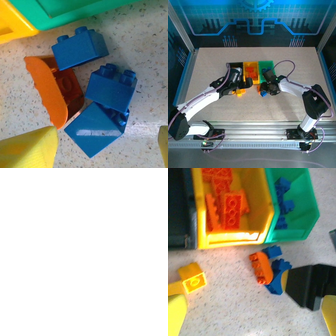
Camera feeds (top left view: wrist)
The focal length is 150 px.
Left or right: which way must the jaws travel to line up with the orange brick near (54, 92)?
left
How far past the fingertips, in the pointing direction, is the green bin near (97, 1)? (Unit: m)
roughly 0.030 metres
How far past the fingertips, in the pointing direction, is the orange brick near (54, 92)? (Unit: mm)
roughly 29 millimetres
